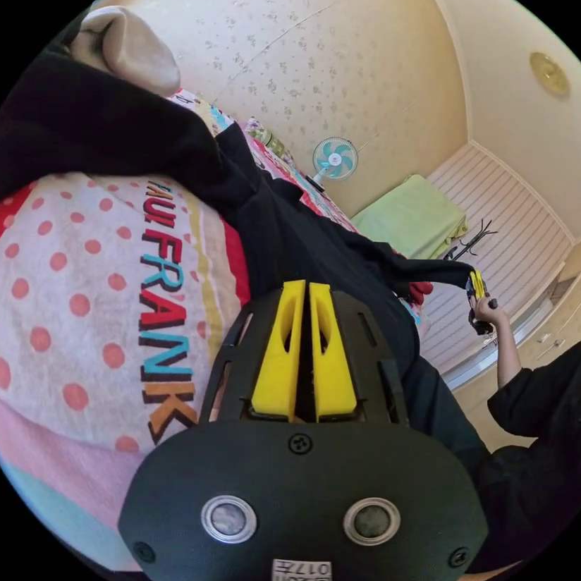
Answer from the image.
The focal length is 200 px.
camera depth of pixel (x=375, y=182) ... 97.0 in.
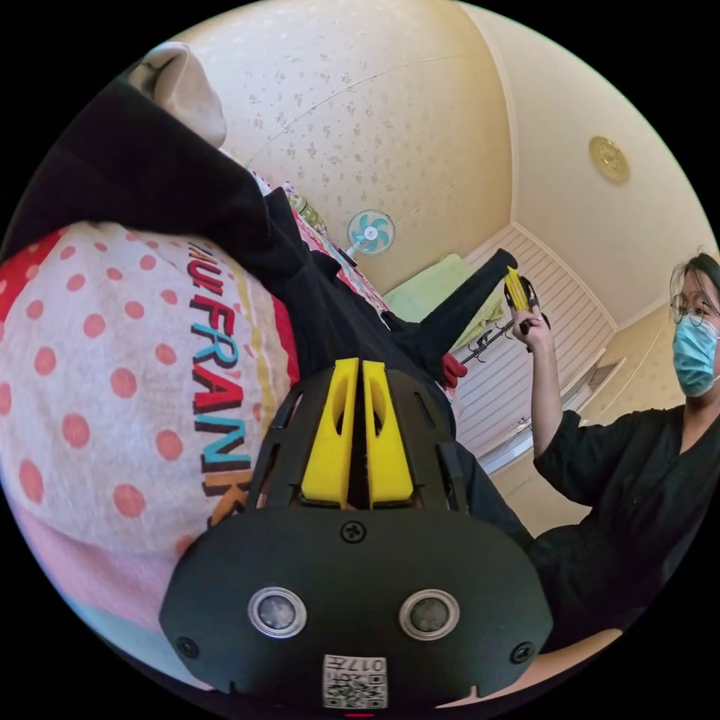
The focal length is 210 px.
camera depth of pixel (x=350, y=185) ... 60.7 in.
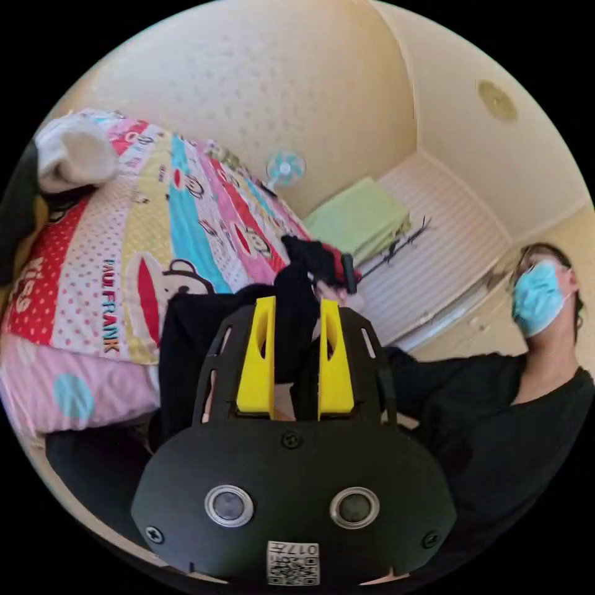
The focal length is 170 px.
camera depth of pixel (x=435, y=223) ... 93.7 in.
